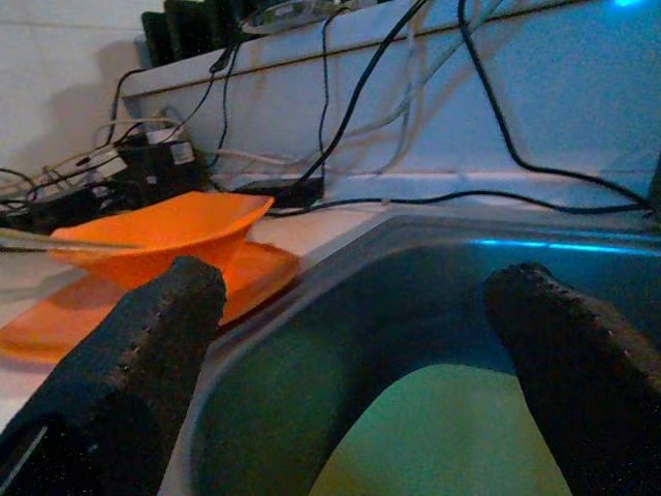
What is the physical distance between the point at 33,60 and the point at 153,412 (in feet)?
3.004

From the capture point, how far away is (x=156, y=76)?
777 millimetres

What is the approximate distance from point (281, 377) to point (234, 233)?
0.400 ft

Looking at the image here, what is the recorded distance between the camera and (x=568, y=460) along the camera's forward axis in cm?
7.5

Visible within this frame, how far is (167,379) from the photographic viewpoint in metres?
0.071

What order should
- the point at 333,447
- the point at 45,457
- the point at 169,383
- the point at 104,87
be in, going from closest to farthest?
the point at 45,457 → the point at 169,383 → the point at 333,447 → the point at 104,87

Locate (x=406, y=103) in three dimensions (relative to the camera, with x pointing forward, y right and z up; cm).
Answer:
(49.7, 9.2, 16.7)

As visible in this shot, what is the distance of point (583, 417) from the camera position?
0.234 ft

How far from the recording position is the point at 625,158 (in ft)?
1.304

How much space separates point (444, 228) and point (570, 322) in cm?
38.6

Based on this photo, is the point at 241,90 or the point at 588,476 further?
the point at 241,90

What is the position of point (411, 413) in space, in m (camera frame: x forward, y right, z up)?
(0.350, 0.069, -0.145)

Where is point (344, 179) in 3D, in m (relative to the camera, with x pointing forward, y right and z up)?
(0.602, 0.021, 0.092)

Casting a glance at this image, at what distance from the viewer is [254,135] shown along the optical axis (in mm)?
679

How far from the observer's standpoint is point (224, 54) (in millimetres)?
526

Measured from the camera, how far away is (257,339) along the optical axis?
302 mm

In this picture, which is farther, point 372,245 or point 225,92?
point 225,92

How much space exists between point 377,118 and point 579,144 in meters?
0.232

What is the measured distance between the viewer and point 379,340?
1.343 ft

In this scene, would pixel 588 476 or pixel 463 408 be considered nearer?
pixel 588 476

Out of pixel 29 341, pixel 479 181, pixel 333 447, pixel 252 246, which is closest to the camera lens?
pixel 29 341

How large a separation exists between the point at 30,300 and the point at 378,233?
0.367 meters

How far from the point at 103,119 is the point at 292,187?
496 mm
